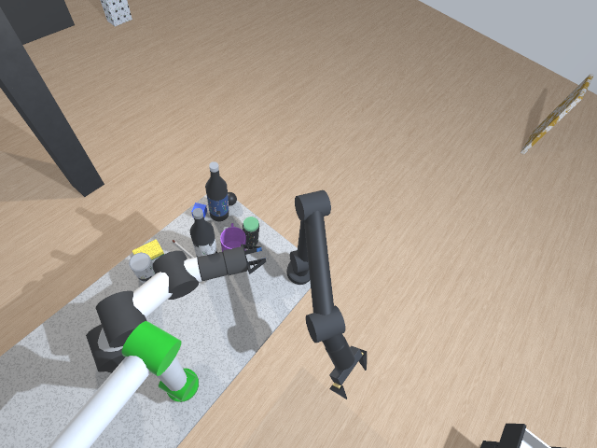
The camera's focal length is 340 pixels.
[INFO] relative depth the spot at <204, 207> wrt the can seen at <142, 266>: 0.23 metres
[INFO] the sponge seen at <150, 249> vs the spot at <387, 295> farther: the spot at <387, 295>
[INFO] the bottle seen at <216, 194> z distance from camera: 1.18 metres
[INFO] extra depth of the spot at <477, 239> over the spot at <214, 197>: 1.37 metres
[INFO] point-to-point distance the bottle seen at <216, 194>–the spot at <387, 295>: 1.48 metres
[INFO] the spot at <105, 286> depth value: 1.16 metres
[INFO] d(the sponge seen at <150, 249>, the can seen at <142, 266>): 0.14 metres
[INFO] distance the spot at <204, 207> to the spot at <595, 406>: 2.59 metres
